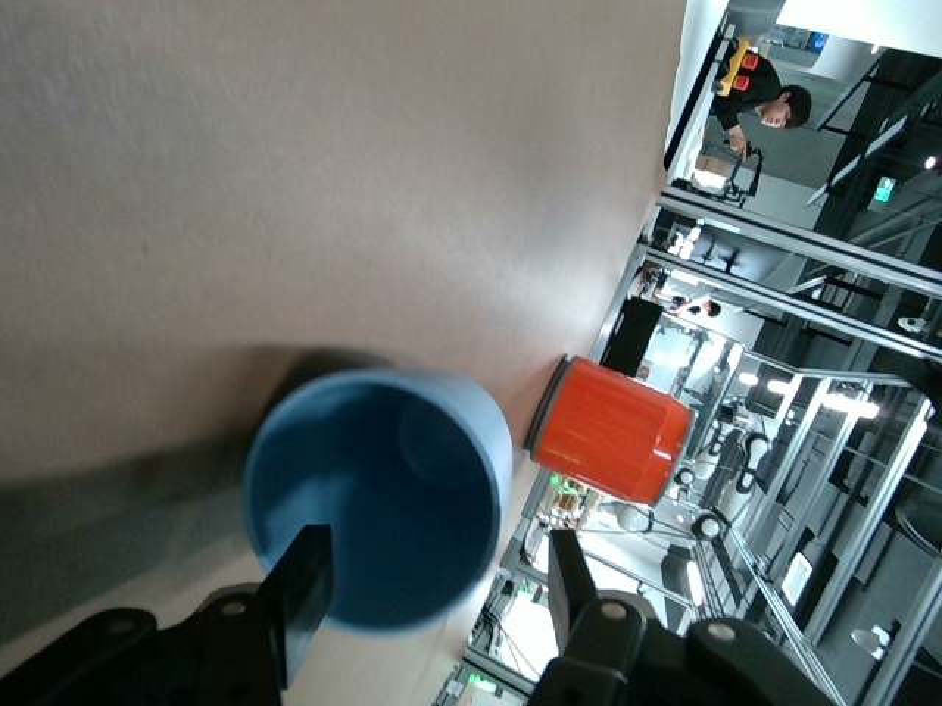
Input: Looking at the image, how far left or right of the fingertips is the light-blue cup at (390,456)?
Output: Probably 2 centimeters to the left.
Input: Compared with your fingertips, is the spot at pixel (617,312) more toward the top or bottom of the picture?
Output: The spot at pixel (617,312) is nearer the top of the picture than the fingertips.
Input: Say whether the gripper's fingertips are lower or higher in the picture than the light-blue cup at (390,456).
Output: In the picture, the gripper's fingertips appear lower than the light-blue cup at (390,456).
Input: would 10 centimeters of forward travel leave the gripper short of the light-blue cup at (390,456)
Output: No
